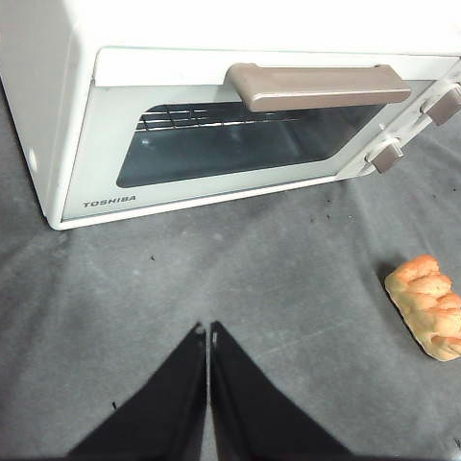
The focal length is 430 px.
Prompt: Across and up/down, how far is the handle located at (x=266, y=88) from where the TCP is pointing?
Response: 1.2 inches right; 2.4 inches up

Prompt: Please report the left/right offset of the bread from the gripper.
Response: 8.4 inches right

Prompt: The bread — how far ahead of the fingertips along the approach axis?
Response: 9.9 inches

Prompt: how far is the handle in front of gripper along the direction its pointing
Response: 5.7 inches

